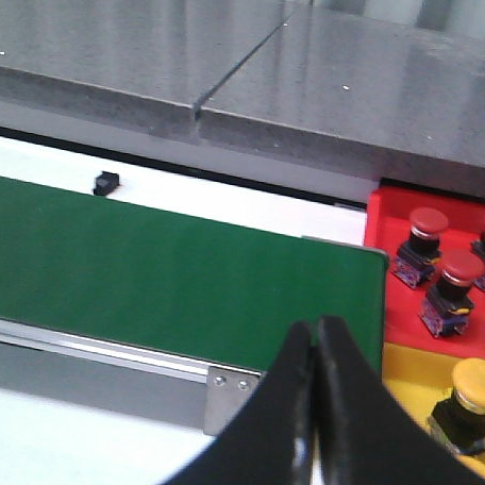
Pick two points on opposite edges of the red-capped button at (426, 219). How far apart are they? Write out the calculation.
True span ≈ 3.4 cm
Edges: (411, 216), (447, 225)
Apparent span = sqrt((447 - 411)^2 + (225 - 216)^2) = 37 px
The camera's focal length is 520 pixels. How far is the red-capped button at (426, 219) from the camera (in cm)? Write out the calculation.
Depth = focal length * true span / apparent span = 520 * 3.4 / 37 = 47.8 cm
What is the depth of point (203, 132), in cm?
60.2
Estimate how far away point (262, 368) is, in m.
0.33
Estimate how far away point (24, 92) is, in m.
0.61
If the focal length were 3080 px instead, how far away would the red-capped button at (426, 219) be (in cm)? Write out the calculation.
Depth = focal length * true span / apparent span = 3080 * 3.4 / 37 = 283.0 cm
